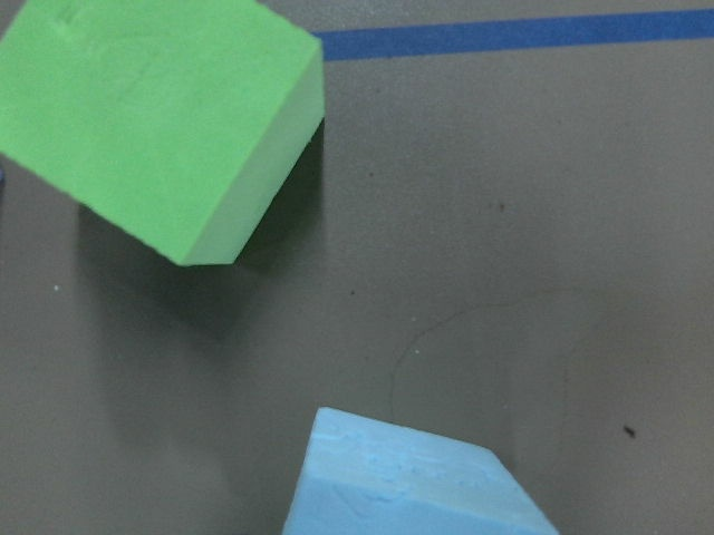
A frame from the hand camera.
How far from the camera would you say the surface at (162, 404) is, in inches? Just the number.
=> 6.9
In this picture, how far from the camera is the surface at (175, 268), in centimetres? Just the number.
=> 17.5
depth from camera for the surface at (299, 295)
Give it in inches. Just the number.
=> 7.0
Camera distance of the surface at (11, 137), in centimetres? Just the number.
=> 11.3
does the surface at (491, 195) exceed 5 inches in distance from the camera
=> Yes.
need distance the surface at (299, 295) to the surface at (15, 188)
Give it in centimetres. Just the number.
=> 10.2
